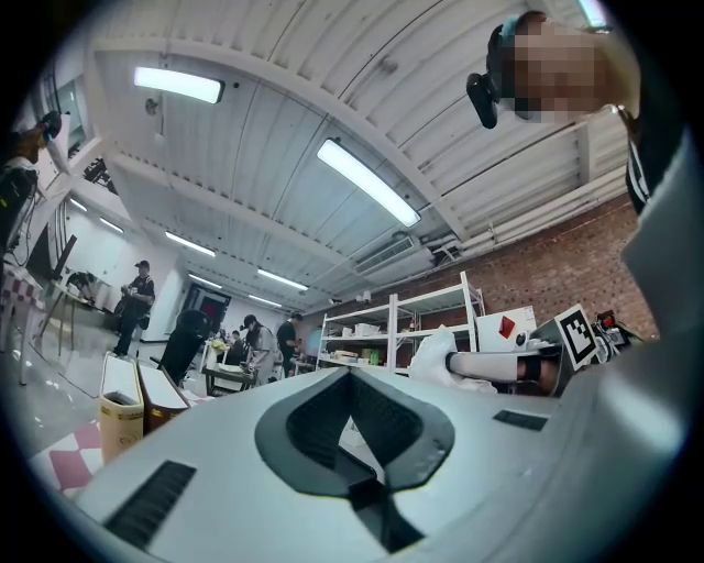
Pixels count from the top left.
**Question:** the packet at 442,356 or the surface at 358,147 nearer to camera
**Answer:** The packet at 442,356

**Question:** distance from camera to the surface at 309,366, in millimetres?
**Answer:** 4254 mm

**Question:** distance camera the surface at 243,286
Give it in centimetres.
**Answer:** 483.7 cm

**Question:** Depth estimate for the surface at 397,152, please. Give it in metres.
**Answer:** 1.379 m

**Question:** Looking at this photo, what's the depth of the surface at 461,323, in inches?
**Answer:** 82.1 in

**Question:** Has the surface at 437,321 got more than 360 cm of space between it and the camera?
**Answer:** No

